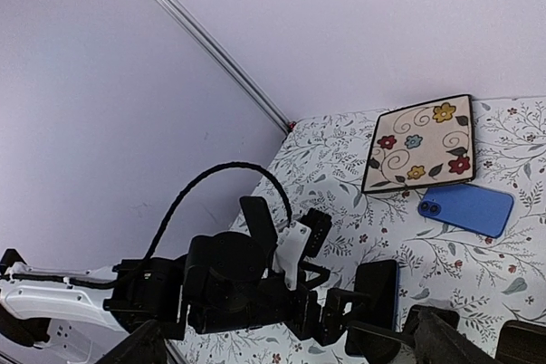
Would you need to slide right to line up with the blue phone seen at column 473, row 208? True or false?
true
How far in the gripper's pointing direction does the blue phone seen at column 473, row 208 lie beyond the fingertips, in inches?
10.8 in
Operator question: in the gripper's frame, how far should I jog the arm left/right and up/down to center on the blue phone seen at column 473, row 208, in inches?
right: 10.7 in, down: 4.6 in
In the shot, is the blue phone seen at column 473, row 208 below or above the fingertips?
above
